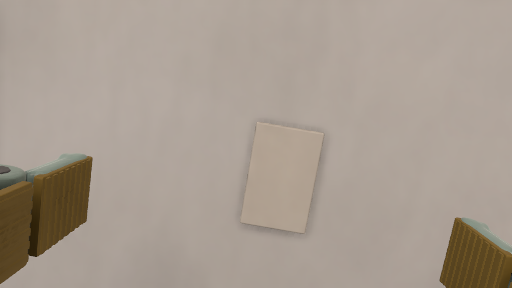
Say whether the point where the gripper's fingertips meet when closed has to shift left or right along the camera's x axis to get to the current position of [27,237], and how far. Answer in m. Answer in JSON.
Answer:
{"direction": "left", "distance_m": 0.088}

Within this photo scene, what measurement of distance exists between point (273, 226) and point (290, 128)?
67 millimetres

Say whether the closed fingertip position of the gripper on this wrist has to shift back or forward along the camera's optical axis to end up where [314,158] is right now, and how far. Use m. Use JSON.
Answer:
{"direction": "forward", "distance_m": 0.077}

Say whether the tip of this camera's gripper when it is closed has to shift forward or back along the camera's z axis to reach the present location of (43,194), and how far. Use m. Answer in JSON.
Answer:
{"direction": "back", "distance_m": 0.039}

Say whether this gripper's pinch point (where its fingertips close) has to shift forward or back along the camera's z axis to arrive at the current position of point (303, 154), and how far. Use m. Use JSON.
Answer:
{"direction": "forward", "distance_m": 0.077}

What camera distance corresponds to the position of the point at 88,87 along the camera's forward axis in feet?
0.903

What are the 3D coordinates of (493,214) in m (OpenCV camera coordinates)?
(0.157, 0.047, 0.279)

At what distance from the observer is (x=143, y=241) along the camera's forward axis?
29.1 centimetres

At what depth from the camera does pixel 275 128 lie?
272 millimetres

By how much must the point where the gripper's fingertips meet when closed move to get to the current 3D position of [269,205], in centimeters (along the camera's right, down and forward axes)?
(0.4, 0.5, 8.4)

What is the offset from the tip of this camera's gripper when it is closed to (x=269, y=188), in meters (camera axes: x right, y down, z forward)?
(0.003, -0.006, 0.082)

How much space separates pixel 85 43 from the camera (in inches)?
10.66

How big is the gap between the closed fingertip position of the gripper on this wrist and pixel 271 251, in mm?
100

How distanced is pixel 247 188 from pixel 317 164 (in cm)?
4.9

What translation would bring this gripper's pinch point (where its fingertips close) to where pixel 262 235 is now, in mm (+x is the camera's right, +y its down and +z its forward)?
(-1, 27, 90)

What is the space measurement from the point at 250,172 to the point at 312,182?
0.041m

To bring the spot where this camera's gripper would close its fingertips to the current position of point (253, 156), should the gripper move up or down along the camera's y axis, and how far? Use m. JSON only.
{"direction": "up", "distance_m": 0.028}

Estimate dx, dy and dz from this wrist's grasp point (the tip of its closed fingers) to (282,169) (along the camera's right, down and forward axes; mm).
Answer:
(12, -19, 79)

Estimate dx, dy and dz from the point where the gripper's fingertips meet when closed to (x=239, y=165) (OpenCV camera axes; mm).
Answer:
(-16, -21, 83)

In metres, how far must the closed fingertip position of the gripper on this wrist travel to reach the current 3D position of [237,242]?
0.099
